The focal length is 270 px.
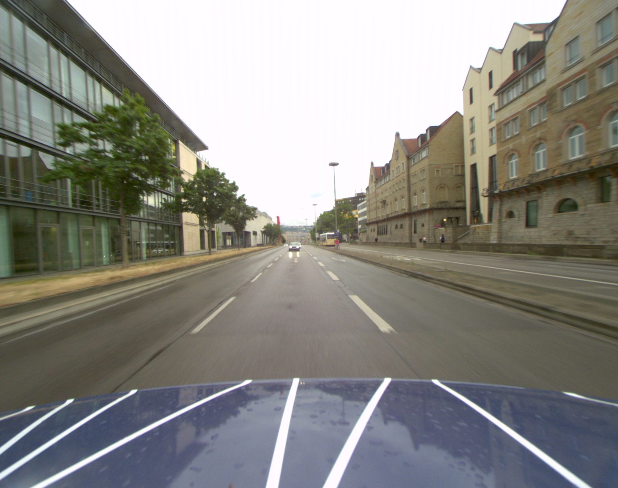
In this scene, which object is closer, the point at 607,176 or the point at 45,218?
the point at 45,218

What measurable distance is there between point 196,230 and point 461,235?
37051mm

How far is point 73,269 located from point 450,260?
2567 cm

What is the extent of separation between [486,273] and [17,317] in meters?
15.9

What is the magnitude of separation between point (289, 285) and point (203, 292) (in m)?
3.10

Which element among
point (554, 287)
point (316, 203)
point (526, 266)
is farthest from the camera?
point (316, 203)

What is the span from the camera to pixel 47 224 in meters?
18.5

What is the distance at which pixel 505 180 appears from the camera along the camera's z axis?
2798 cm

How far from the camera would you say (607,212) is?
720 inches

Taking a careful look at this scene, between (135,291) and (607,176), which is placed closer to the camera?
(135,291)

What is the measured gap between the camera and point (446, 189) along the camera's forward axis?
43.2 metres

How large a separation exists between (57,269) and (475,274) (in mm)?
25703

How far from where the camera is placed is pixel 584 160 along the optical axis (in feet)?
65.2

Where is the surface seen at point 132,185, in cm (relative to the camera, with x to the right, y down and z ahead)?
(-988, -328, 1461)

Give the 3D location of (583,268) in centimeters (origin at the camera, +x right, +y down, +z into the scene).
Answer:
(1369, 122, 1423)

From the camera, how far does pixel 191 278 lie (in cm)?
1257

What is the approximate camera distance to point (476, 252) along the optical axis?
84.7 ft

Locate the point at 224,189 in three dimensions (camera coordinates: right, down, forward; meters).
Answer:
(-9.36, -5.97, 29.21)

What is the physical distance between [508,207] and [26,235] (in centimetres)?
4149

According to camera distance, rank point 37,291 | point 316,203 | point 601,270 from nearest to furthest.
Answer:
point 37,291, point 601,270, point 316,203

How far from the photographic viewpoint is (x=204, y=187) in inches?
1115

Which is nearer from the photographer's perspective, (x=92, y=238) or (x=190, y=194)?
(x=92, y=238)

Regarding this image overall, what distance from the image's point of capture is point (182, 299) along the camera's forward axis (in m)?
7.96
